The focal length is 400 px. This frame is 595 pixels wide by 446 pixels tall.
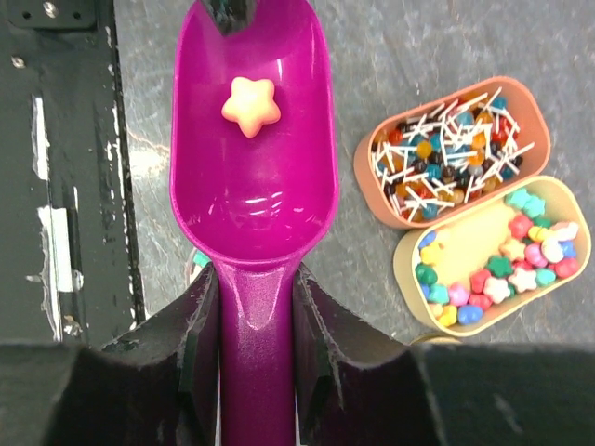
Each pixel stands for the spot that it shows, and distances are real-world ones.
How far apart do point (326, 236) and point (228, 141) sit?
23.5 centimetres

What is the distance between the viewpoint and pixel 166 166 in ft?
1.14

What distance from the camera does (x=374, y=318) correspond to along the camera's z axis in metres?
0.39

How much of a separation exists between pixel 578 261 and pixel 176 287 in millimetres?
381

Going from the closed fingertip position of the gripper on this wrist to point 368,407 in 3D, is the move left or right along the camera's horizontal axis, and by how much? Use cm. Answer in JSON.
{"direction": "right", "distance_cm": 2.4}

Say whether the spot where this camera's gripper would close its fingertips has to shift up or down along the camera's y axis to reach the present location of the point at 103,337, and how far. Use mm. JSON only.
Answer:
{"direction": "down", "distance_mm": 79}

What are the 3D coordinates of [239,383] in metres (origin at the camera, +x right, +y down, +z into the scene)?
(-0.017, 0.045, 0.112)

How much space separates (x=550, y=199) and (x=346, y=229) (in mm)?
210

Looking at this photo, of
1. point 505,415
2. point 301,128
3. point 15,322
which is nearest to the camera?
point 505,415

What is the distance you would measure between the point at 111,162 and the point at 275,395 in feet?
0.95

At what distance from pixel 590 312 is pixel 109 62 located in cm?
54.7

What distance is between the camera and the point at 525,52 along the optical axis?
0.47 m

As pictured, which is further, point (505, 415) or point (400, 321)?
point (400, 321)

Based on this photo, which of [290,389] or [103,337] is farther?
[103,337]

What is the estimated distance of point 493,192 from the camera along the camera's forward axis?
0.39m

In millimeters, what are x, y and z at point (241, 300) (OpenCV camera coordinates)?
(-17, 23, 119)

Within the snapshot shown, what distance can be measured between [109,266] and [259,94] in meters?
0.24

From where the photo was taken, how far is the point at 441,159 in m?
0.39

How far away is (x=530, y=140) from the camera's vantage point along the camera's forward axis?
0.42 m

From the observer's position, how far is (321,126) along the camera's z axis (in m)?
0.15

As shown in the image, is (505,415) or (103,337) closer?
(505,415)

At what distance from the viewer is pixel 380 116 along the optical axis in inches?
16.13

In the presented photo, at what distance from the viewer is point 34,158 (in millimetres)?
314

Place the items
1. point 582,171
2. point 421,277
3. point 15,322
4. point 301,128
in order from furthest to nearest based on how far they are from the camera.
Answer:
point 582,171
point 421,277
point 15,322
point 301,128

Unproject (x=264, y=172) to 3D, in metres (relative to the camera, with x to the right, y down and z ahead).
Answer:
(-0.013, -0.020, 0.158)

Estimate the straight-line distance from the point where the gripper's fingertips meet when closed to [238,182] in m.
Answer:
0.04

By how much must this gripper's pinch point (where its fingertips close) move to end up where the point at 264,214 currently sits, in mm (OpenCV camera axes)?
(2, -21, 2)
